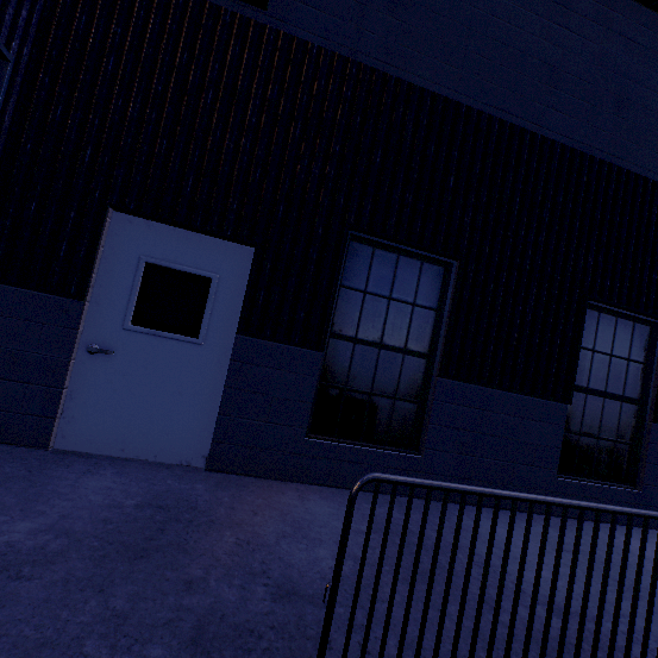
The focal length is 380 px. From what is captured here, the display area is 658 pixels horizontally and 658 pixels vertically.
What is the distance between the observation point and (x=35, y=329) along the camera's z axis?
146 inches

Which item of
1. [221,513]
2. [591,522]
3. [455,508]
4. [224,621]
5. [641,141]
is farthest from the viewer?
[641,141]

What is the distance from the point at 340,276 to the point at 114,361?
262 centimetres

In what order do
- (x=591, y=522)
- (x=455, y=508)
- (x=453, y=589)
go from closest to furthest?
(x=453, y=589), (x=455, y=508), (x=591, y=522)

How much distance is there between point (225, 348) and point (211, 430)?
911mm

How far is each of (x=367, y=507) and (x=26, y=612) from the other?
2.93m

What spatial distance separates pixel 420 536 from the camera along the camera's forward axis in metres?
1.61

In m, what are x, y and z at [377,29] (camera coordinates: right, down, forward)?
(0.59, -3.65, 4.69)

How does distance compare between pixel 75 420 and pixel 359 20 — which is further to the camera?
pixel 359 20

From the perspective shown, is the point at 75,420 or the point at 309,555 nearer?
the point at 309,555

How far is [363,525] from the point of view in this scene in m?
3.51

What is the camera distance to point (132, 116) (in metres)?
3.98

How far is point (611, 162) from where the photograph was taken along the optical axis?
5501 mm

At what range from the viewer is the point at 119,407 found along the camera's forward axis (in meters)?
3.94

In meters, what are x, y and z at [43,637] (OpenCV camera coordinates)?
(-1.24, 1.34, 1.63)

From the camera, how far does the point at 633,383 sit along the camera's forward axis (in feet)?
18.6

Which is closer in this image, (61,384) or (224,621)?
(224,621)

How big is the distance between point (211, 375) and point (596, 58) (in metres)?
6.83

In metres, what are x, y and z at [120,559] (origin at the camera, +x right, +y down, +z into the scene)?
(-1.25, 1.39, 2.26)

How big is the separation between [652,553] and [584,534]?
701 mm

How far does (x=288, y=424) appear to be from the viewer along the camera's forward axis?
4.27m

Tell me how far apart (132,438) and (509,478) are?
4.58 meters

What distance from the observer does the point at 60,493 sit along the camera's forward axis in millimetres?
2913
